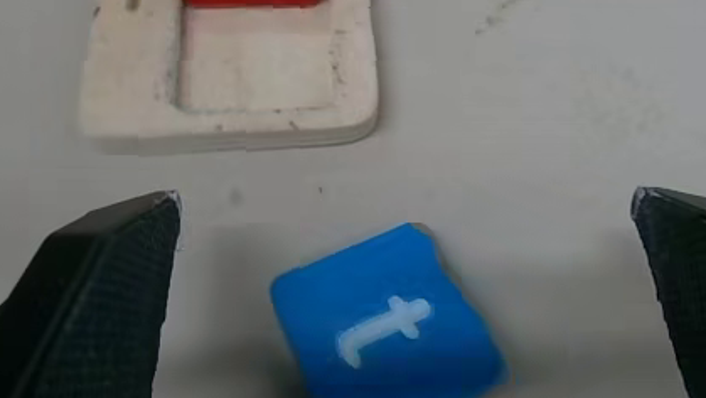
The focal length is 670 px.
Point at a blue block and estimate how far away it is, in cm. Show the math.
Position in the image: (385, 336)
Opposite edges: (303, 373), (462, 297)
Size in pixels = √((462 - 303)² + (373 - 297)²) = 176 px
True size ≈ 2.9 cm
Distance = focal length × true size / size in pixels = 670 × 2.9 / 176 = 11.0 cm
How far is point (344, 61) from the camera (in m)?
0.141
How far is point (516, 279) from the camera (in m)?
0.120
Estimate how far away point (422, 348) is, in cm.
10.8
